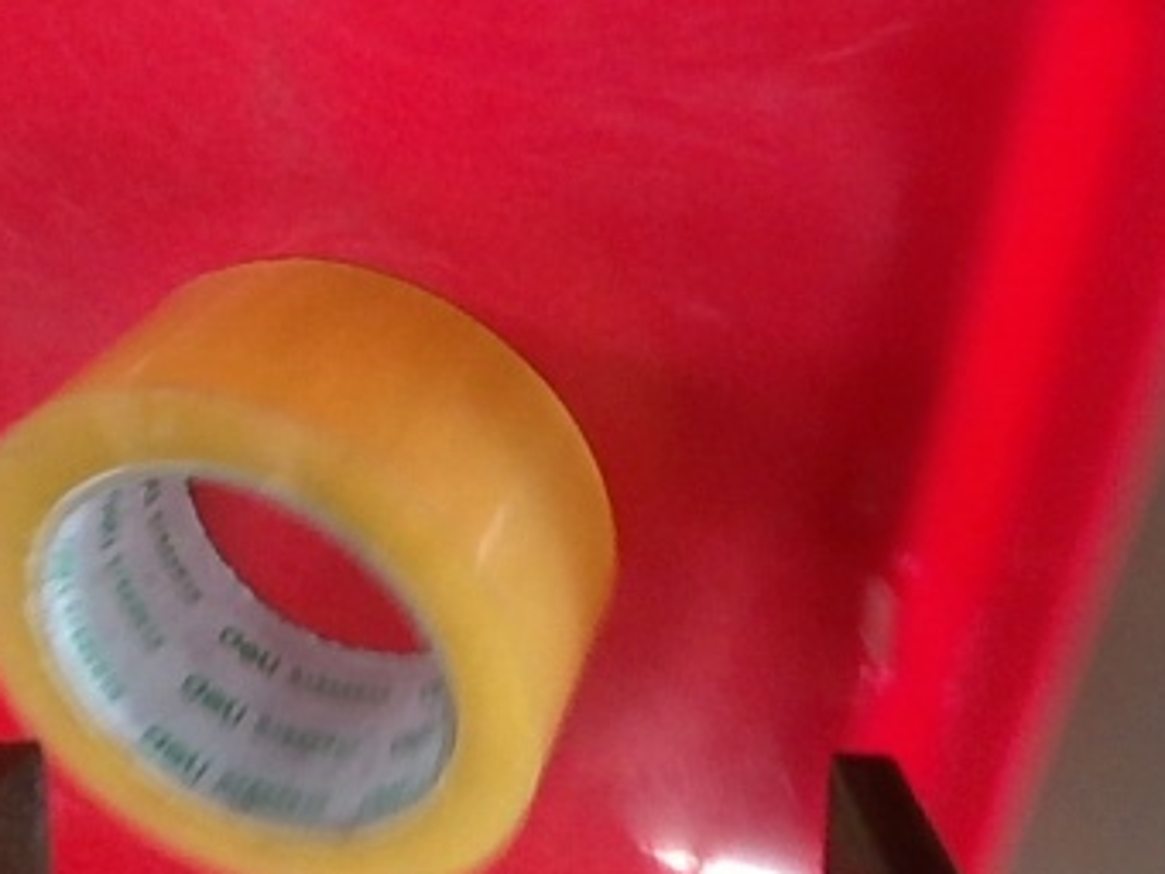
- To set a sponge in the same half of the image as the tape, should the robot put it in the right or left half?
(A) right (B) left
- (B) left
- Suppose the image were accidentally flipped top-to-bottom. On which side of centre would the tape then be, right or left?
(A) left (B) right
- (A) left
